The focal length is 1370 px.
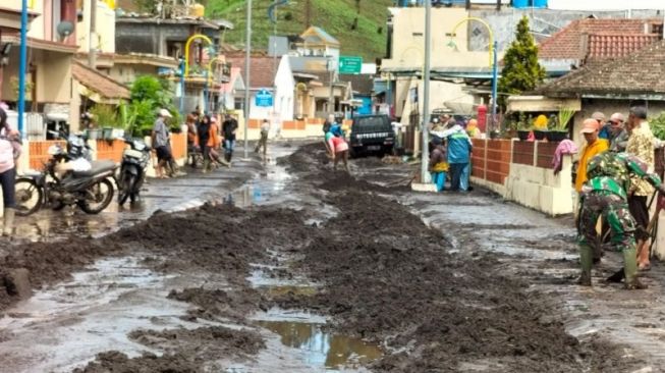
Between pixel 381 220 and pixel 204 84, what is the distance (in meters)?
50.6

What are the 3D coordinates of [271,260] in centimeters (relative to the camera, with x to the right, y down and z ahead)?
(-72, 86, 1603)

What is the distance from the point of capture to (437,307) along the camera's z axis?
1189 centimetres

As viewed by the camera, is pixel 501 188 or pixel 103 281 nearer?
pixel 103 281

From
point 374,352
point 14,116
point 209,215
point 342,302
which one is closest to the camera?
point 374,352

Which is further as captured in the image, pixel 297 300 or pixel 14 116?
pixel 14 116

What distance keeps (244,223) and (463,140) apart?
1248cm

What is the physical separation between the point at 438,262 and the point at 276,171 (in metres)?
28.5

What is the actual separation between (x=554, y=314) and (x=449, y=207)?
582 inches

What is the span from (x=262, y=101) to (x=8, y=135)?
176 ft

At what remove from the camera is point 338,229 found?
20.3 meters

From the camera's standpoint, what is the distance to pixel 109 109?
3781 cm

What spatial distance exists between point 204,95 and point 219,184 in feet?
131

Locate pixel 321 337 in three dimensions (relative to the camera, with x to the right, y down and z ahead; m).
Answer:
(-0.09, 1.18, 10.69)

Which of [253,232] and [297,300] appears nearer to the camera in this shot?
[297,300]

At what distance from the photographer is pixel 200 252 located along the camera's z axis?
15.7 m

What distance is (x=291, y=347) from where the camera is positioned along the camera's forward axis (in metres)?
10.1

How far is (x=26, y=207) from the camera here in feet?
65.3

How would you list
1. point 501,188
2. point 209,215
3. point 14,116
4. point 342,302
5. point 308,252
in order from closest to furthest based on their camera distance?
point 342,302
point 308,252
point 209,215
point 14,116
point 501,188

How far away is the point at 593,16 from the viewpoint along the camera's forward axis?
223ft

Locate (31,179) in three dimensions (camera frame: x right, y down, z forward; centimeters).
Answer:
(-438, -10, 1988)

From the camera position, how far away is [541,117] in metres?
34.2

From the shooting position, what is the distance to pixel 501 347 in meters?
9.69
